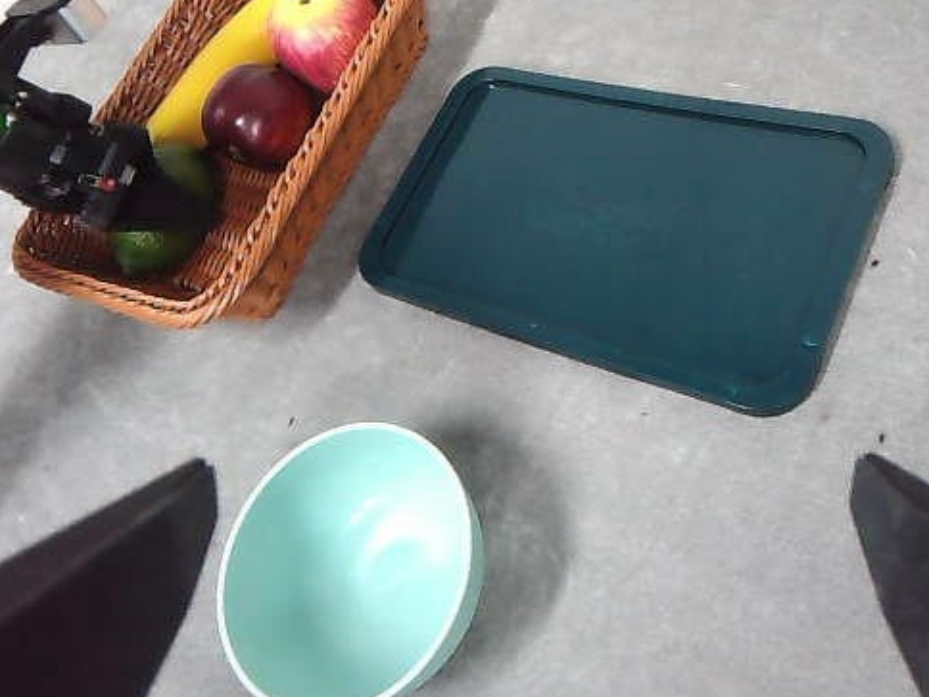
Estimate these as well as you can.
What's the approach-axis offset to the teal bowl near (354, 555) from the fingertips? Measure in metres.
0.241 metres
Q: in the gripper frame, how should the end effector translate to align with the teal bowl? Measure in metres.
left by 0.088 metres; down by 0.209 metres
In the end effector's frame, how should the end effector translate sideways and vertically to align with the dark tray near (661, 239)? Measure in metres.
right by 0.066 metres; down by 0.072 metres
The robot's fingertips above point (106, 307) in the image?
no
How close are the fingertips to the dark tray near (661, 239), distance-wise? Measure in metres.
0.334 metres
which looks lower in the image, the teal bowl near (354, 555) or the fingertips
the teal bowl near (354, 555)
